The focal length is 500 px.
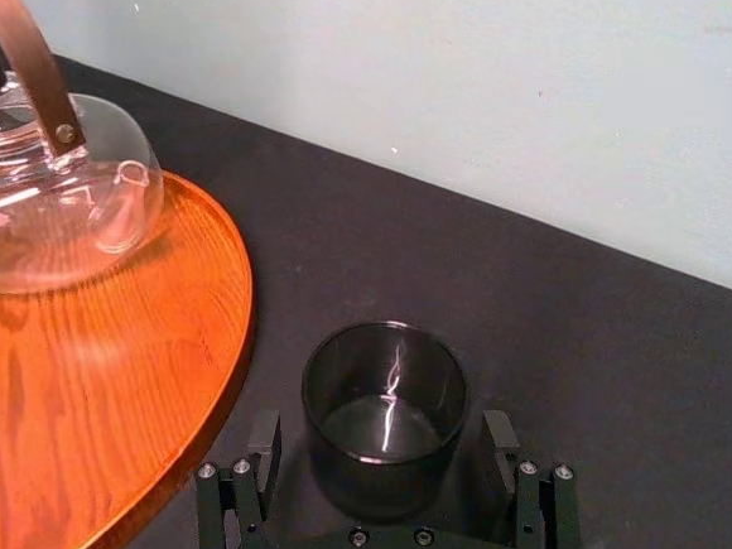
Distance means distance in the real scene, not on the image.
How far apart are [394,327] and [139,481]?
0.438ft

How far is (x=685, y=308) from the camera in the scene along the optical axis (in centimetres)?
30.0

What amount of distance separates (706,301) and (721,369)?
0.053 meters

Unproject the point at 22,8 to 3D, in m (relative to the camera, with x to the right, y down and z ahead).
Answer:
(-0.154, -0.120, 0.221)

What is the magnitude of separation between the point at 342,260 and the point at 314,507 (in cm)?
15.9

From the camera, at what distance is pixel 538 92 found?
1.020 feet

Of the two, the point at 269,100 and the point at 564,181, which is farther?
the point at 269,100

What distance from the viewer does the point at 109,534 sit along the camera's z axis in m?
0.191

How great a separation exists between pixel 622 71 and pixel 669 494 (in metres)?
0.221

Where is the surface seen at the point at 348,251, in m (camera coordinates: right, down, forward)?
(-0.012, -0.015, 0.336)

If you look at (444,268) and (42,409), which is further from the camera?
(444,268)

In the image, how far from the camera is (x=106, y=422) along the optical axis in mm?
241

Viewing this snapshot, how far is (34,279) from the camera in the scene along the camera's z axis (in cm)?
28.0

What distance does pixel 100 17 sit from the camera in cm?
49.9

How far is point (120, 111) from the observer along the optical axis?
32.1 centimetres

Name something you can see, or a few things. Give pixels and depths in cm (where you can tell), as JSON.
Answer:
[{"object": "counter", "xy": [613, 346], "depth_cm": 28.1}, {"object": "smoky grey-brown glass", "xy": [385, 401]}]

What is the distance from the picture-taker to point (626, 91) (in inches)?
11.18

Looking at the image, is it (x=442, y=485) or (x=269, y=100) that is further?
(x=269, y=100)
